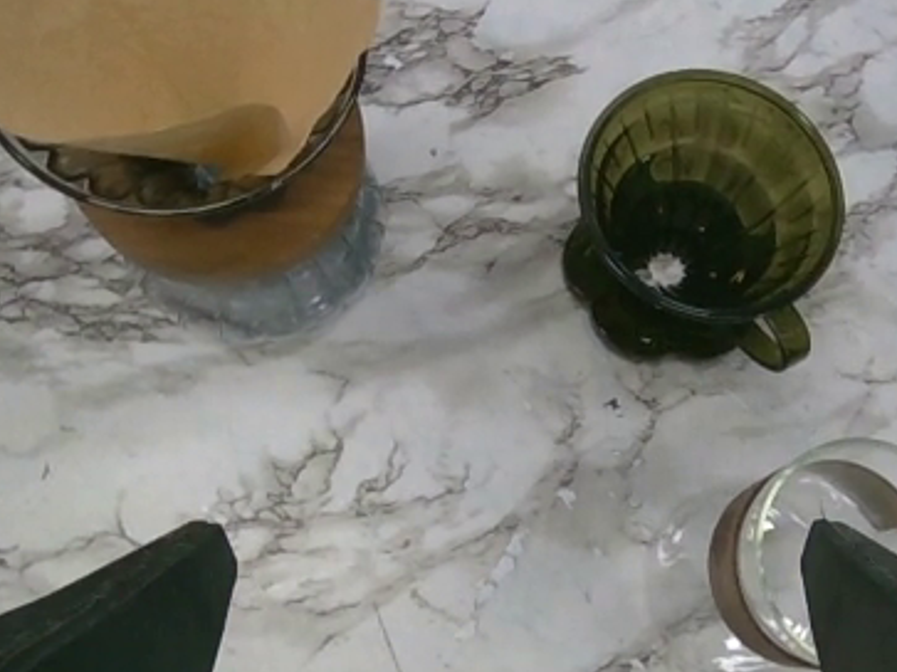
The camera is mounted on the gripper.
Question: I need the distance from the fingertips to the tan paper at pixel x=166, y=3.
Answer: 23.4 centimeters

